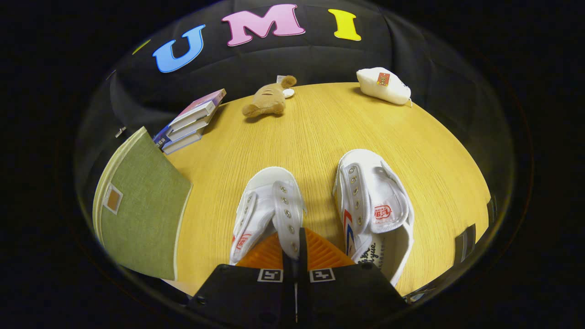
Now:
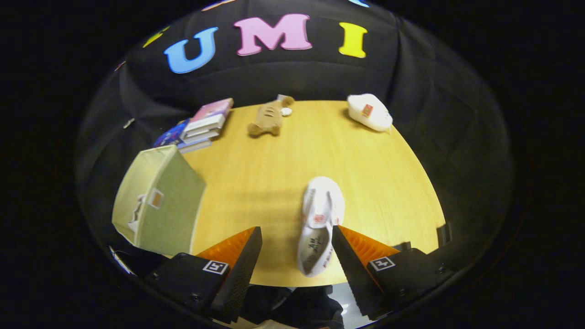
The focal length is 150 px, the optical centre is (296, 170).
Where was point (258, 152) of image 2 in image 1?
[258, 136]
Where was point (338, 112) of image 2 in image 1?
[349, 90]
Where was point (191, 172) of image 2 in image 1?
[167, 165]
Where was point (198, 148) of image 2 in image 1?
[186, 145]
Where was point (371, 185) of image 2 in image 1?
[418, 160]
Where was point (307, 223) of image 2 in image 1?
[365, 225]
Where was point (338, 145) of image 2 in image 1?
[361, 118]
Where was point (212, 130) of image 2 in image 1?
[200, 120]
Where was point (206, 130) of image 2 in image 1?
[193, 121]
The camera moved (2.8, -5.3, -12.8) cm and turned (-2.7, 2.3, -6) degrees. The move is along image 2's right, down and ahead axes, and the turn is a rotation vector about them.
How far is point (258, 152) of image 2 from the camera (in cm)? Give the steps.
Match in image 1: (258, 136)
Lens distortion: too large to triangulate
Depth by eye ~ 45.5 cm
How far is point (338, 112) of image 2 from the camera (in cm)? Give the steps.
Match in image 1: (349, 90)
Lens distortion: too large to triangulate
Depth by eye ~ 57.9 cm
